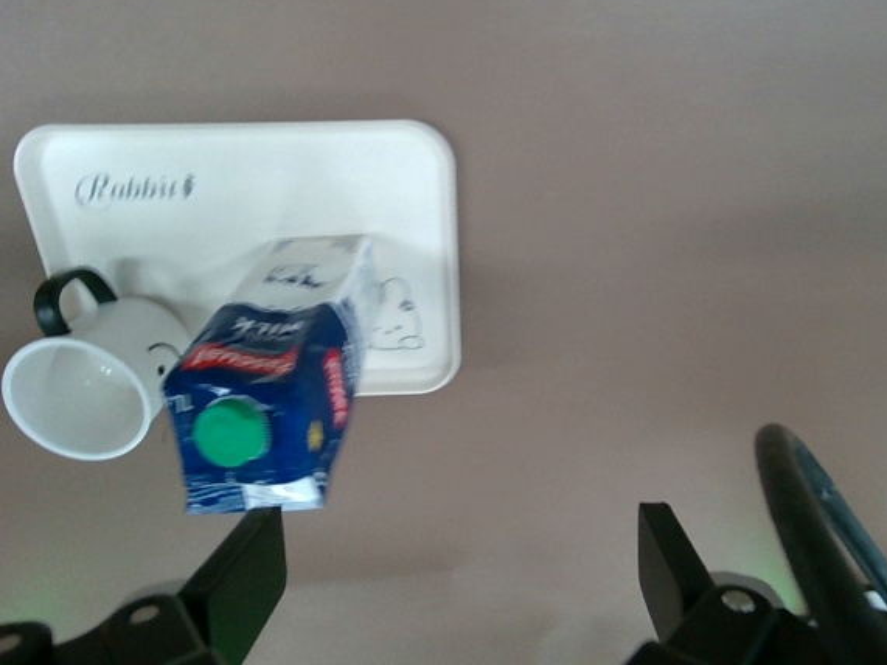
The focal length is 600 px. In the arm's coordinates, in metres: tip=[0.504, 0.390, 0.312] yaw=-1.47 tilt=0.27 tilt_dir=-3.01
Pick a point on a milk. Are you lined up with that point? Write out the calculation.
Milk: at (263, 386)
Where the gripper would land: (477, 214)
Error right in the picture ≈ -0.097 m
Error up in the picture ≈ -0.027 m
Picture right, in the arm's axes = (cos(yaw), sin(yaw)) = (cos(-1.47), sin(-1.47)) = (0.101, -0.995)
Picture up, in the arm's axes = (-sin(yaw), cos(yaw)) = (0.995, 0.101)
Move = error right * picture right + error up * picture up = -0.097 * (0.101, -0.995) + (-0.027) * (0.995, 0.101) = (-0.037, 0.094) m
Goal = tip + move = (0.504, 0.390) + (-0.037, 0.094) = (0.467, 0.484) m
Length of the move = sqrt((-0.037)^2 + 0.094^2) = 0.101 m
Lined up (within 0.02 m)? 0.101 >= 0.02, so no
